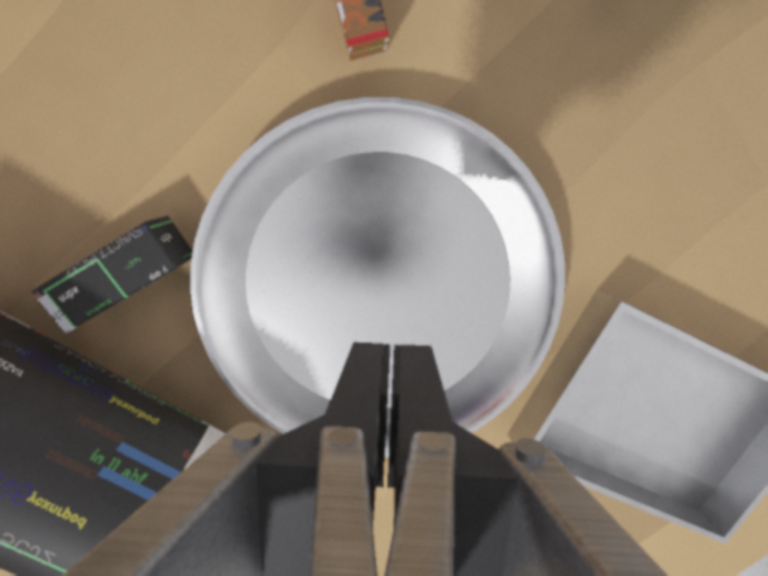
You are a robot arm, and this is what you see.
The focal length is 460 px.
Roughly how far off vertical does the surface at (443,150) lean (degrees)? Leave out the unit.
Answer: 65
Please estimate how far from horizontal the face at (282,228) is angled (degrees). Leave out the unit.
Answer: 0
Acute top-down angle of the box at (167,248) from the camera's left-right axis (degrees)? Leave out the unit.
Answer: 29
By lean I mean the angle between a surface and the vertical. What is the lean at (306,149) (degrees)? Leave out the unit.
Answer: 64
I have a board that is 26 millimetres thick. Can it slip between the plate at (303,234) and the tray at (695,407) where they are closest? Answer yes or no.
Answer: no
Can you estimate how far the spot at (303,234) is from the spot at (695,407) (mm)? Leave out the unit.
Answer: 190
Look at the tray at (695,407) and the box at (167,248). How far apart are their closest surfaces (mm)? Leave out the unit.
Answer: 154
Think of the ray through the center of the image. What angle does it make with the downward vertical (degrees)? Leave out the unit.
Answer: 16
